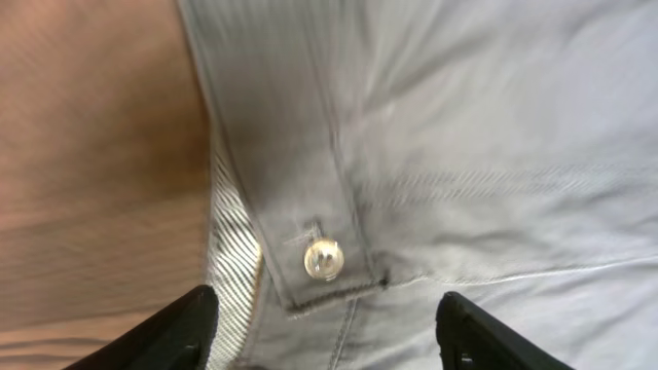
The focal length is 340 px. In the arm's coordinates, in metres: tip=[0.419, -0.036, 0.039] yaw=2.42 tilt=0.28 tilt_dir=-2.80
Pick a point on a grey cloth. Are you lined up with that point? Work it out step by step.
Grey cloth: at (437, 123)
Going straight down, the gripper lands at: (313, 244)
Gap right in the picture ≈ 0.051 m
Gap up in the picture ≈ 0.050 m
Picture right, in the arm's axes = (cos(yaw), sin(yaw)) = (cos(2.42), sin(2.42)) = (-0.751, 0.661)
Picture up, in the arm's axes = (-sin(yaw), cos(yaw)) = (-0.661, -0.751)
Move = gap right × picture right + gap up × picture up = 0.051 × (-0.751, 0.661) + 0.050 × (-0.661, -0.751) = (-0.071, -0.004) m
Goal = tip + move = (0.419, -0.036) + (-0.071, -0.004) = (0.348, -0.040) m
Length of the move = √((-0.071)² + (-0.004)²) = 0.071 m
Lined up (within 0.02 m)? 0.071 ≥ 0.02, so no
